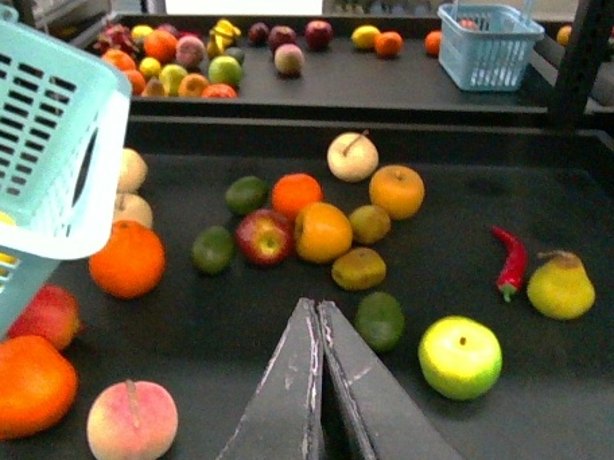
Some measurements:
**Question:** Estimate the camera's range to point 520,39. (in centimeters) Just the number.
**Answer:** 148.4

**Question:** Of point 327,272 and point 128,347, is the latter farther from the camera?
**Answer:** no

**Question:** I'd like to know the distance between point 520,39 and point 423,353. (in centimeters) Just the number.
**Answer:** 119.6

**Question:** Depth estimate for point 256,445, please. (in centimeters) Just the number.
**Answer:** 6.5

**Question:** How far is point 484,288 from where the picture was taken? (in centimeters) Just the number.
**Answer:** 75.0

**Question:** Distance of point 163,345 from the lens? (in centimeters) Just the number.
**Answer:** 63.3

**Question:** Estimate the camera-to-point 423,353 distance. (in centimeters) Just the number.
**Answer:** 59.8

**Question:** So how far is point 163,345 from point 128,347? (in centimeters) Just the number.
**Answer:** 4.1

